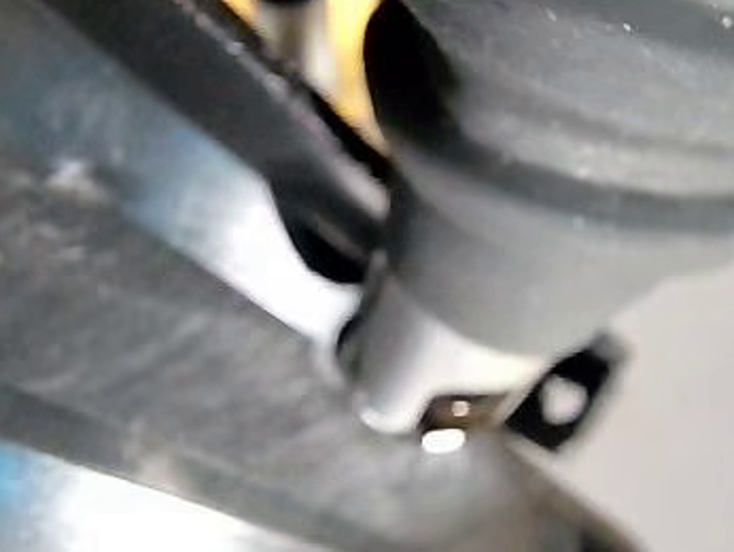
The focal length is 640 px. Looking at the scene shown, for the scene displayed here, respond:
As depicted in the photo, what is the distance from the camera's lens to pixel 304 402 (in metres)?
0.115

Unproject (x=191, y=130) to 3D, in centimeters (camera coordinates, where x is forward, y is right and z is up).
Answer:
(9.1, -2.6, 2.1)

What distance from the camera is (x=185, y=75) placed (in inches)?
3.24

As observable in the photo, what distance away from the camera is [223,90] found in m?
0.083

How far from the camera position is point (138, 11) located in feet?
0.248

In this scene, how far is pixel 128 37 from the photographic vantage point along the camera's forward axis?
3.14 inches

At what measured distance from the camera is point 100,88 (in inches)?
3.38

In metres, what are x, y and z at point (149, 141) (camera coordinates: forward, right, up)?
(0.090, -0.032, 0.019)

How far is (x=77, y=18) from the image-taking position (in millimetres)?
80

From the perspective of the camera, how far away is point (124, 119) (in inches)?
3.48

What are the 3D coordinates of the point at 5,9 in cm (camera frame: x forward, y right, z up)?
(7.9, -4.6, 3.4)

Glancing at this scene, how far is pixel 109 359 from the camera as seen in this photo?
0.099m
